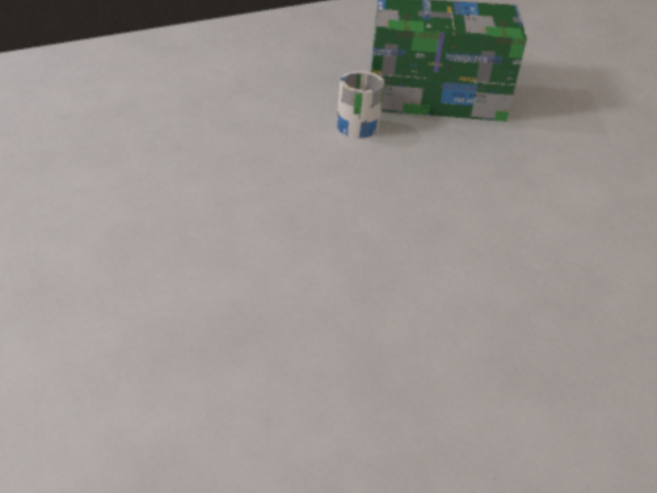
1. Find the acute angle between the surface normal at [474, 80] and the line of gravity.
90°
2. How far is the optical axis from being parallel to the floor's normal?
49°
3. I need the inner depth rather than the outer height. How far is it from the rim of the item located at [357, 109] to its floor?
4 centimetres
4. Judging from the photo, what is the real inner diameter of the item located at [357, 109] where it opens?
3 centimetres
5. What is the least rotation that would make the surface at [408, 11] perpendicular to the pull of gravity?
0°
